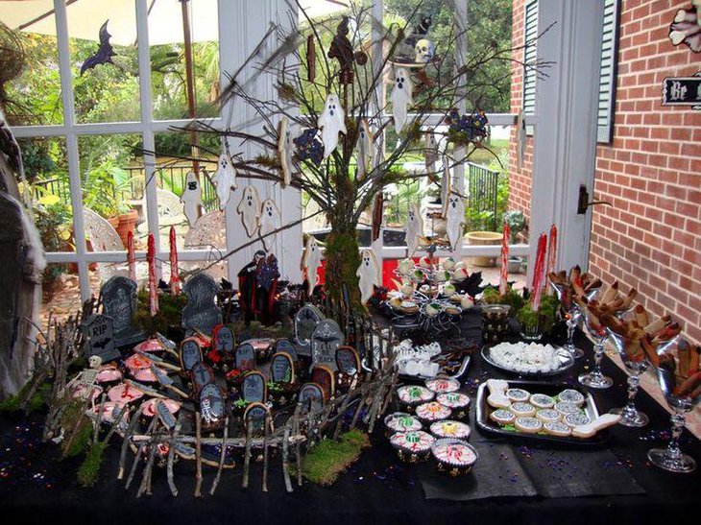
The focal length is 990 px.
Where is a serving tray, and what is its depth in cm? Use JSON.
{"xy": [538, 437], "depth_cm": 200.0}
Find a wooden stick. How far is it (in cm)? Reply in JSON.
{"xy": [198, 455], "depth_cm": 188.0}
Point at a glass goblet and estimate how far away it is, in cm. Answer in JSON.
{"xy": [633, 384], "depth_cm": 211.8}
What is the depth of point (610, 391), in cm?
224.3
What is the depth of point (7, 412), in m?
2.104
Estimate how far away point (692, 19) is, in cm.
263.7
